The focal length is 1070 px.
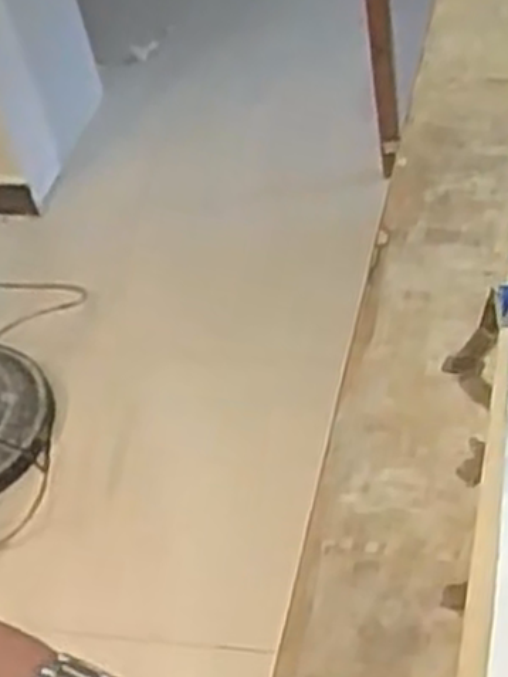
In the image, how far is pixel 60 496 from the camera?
84.04 inches

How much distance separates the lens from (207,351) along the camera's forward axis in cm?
225.5

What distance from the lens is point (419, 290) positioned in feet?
2.55

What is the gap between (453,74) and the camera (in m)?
0.98

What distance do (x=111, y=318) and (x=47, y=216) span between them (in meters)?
0.34

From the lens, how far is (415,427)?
680 mm

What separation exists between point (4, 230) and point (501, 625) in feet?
6.99

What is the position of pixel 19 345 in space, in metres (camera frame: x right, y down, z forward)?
(-0.472, 0.021, 2.281)

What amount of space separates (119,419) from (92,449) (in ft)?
0.27

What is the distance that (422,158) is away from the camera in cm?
91.0

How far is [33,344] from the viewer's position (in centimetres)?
228.9

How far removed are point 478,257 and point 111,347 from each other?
1545 millimetres

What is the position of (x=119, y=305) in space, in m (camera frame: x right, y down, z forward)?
(-0.275, -0.063, 2.323)

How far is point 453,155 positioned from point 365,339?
24.1cm

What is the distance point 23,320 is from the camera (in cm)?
230.6

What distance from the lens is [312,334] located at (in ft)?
7.40

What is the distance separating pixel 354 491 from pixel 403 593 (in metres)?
0.08

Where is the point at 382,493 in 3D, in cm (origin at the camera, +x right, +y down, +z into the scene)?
(7.8, 9.4, 64.5)
